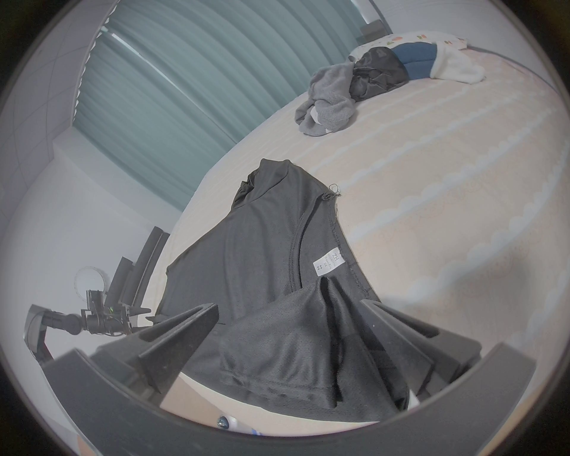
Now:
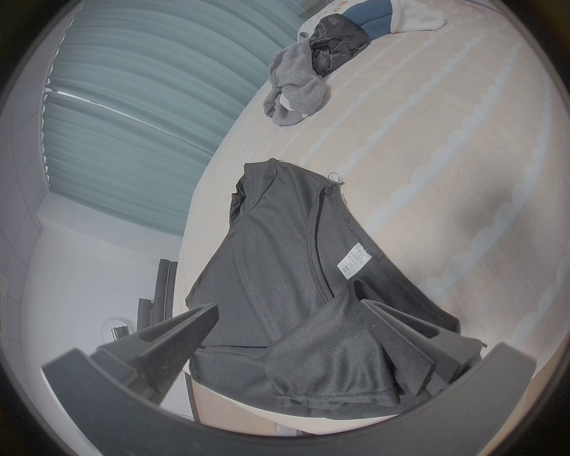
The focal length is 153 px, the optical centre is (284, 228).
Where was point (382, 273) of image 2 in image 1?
[350, 277]
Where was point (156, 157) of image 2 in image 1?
[182, 129]
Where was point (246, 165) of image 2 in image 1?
[263, 160]
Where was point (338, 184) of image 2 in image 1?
[335, 195]
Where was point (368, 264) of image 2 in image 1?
[340, 267]
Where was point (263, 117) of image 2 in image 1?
[292, 122]
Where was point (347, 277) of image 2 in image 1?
[319, 274]
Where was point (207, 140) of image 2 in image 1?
[234, 127]
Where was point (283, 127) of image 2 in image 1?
[306, 136]
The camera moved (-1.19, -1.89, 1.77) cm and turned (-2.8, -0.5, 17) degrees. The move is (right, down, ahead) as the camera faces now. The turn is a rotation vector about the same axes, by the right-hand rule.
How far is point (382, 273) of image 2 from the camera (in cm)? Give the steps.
Match in image 1: (350, 277)
Lens distortion: too large to triangulate
Estimated depth ≈ 11.5 cm
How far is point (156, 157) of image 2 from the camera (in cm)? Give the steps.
Match in image 1: (182, 129)
Lens distortion: too large to triangulate
Estimated depth ≈ 126.2 cm
